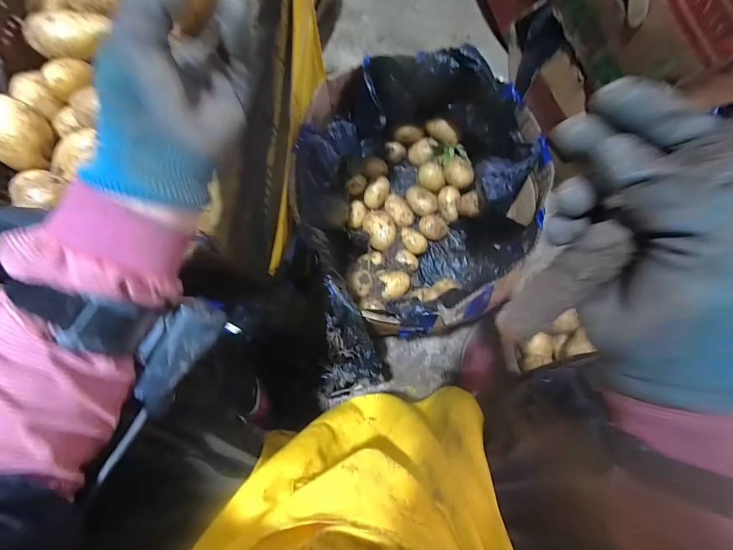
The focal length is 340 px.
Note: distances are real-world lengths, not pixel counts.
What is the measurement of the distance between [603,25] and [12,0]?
844mm

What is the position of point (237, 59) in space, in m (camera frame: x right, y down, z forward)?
(-0.094, -0.156, 0.246)

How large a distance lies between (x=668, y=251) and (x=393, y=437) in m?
0.41

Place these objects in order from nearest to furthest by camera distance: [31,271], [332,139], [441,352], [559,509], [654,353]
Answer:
[654,353]
[31,271]
[559,509]
[332,139]
[441,352]

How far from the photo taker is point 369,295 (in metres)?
0.69

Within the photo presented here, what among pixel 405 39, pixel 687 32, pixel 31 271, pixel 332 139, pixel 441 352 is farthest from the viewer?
pixel 405 39

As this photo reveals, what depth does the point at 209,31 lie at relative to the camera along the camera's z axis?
0.840 ft

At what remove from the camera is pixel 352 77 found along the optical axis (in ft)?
1.94

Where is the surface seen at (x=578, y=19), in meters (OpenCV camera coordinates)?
(0.332, -0.400, 0.529)

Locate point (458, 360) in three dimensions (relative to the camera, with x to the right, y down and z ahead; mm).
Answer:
(200, 186, 739)

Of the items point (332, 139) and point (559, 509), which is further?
point (332, 139)

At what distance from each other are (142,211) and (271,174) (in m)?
0.30

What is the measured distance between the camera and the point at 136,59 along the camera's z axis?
18.5cm

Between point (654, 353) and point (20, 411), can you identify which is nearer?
point (654, 353)

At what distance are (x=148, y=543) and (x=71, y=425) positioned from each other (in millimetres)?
152

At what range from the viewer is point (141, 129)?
0.631 feet

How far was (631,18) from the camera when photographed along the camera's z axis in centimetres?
43.7

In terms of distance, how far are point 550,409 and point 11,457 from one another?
1.052ft

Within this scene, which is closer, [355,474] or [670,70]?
[355,474]

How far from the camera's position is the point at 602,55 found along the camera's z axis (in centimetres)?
50.3

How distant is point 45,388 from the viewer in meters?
0.19

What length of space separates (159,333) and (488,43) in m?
1.08

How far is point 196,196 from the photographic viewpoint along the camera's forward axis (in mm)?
222
